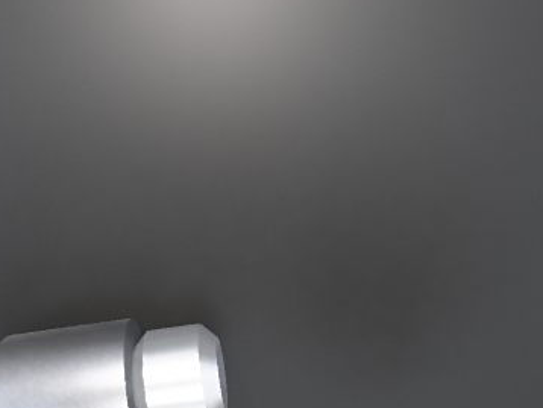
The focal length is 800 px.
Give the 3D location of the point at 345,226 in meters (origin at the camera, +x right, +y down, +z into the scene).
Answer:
(0.012, 0.004, 0.138)

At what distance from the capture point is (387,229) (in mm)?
139

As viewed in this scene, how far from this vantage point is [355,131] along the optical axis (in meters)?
0.132

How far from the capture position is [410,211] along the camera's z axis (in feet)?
0.451

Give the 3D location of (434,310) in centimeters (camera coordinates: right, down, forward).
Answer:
(2.8, 1.8, 14.5)

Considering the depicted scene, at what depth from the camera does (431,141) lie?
13.3 cm

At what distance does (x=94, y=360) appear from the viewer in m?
0.126

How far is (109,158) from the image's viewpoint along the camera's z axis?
0.431ft

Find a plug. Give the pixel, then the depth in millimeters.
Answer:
[90,392], 124 millimeters

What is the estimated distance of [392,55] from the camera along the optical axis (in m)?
0.127

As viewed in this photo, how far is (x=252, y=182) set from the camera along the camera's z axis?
0.134m
